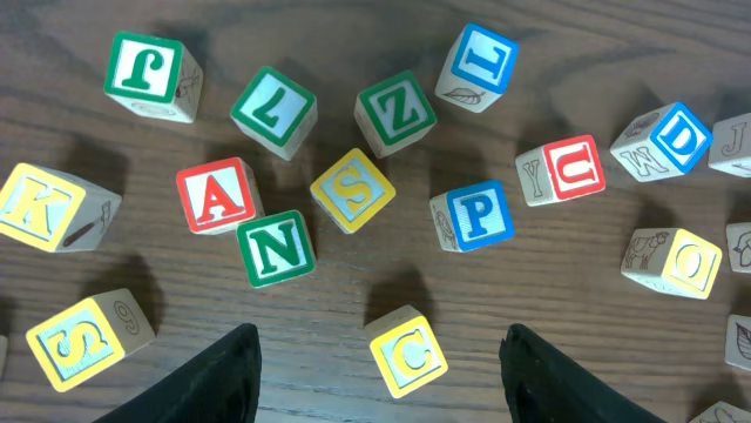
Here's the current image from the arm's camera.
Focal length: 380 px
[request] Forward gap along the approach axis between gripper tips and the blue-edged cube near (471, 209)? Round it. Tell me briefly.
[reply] Something like 10 cm.
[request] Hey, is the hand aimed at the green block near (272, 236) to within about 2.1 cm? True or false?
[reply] false
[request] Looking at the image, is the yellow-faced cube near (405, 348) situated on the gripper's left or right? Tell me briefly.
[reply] Right!
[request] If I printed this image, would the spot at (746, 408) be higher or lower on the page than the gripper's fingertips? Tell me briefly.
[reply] In the image, the spot at (746, 408) appears lower than the gripper's fingertips.
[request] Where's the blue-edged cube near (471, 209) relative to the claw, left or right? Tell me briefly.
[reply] Going by the photo, right.
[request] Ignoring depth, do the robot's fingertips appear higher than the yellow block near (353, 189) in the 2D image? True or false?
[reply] False.
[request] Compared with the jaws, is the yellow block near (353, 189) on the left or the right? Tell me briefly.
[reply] Left, no doubt.
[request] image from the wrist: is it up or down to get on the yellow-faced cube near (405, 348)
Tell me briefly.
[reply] The answer is down.
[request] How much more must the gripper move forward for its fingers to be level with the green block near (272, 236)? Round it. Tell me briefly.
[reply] Looks like 8 cm.
